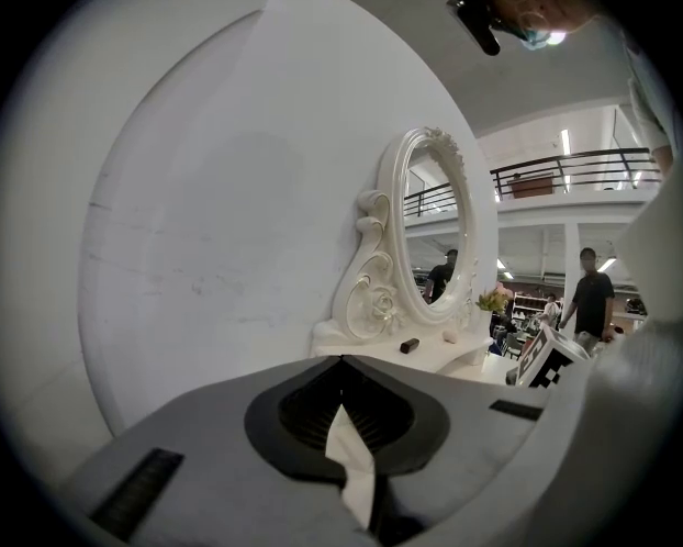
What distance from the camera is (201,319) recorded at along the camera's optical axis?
22.1cm

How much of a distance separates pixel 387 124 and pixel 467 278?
2.134 ft

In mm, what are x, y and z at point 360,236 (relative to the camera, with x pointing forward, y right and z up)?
(366, 43, 83)

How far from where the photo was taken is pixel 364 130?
14.03 inches

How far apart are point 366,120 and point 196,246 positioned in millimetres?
511

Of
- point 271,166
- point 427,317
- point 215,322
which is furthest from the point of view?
point 427,317

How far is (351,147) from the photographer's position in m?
0.342

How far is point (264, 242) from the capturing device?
269 mm

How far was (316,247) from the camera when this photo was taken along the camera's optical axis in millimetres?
317

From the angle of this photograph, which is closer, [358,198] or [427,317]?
[358,198]

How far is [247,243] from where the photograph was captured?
0.839ft

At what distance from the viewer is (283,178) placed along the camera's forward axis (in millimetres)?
276

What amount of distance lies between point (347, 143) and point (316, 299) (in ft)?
1.214

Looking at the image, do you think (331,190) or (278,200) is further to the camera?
(331,190)

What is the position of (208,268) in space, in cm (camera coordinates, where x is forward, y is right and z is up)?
(22.5, -21.6, 0.7)

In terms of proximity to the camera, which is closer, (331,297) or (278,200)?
(278,200)

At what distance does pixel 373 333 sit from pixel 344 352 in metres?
0.084

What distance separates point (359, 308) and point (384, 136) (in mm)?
482

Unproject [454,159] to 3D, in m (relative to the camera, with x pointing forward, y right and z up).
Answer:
(0.520, 0.462, 0.465)

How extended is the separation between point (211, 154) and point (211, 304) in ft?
0.858

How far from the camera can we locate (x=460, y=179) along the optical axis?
0.564 meters

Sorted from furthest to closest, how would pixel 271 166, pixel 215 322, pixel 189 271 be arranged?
pixel 271 166, pixel 215 322, pixel 189 271

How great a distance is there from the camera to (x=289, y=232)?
0.290 m
